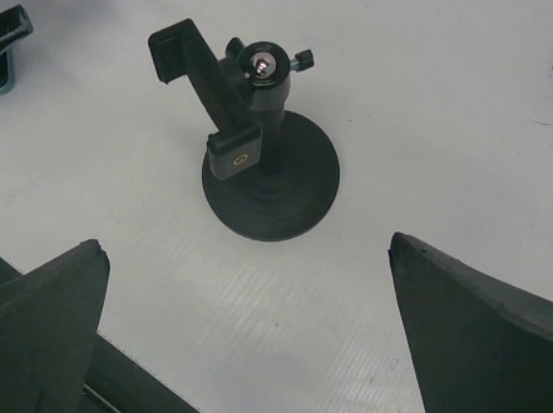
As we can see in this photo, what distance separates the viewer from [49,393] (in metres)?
0.107

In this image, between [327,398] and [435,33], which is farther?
[435,33]

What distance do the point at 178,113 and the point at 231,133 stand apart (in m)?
0.224

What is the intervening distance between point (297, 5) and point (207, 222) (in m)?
0.220

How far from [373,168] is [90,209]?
0.235 m

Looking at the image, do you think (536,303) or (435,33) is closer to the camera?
(536,303)

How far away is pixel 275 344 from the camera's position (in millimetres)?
370

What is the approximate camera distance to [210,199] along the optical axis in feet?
1.296

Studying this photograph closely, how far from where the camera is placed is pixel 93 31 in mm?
443

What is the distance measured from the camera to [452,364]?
0.351 ft

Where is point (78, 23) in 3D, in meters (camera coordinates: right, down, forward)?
(-0.187, -0.174, 0.446)

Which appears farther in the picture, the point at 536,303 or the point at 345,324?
the point at 345,324

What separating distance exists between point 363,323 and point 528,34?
29.7 cm

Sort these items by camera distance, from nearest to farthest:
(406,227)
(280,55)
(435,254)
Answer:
(435,254) → (280,55) → (406,227)

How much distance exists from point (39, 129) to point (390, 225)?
311 millimetres

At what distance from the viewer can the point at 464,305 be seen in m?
0.099

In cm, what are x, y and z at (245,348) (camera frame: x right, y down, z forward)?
(-2.4, 10.6, 36.9)

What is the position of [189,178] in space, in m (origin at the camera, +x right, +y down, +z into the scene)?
(-0.072, -0.024, 0.404)

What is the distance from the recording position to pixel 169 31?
0.227 m

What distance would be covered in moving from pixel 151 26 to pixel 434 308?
0.409 meters

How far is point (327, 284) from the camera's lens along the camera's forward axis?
15.01 inches

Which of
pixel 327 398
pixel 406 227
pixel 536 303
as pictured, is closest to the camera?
pixel 536 303

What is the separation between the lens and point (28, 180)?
0.405m
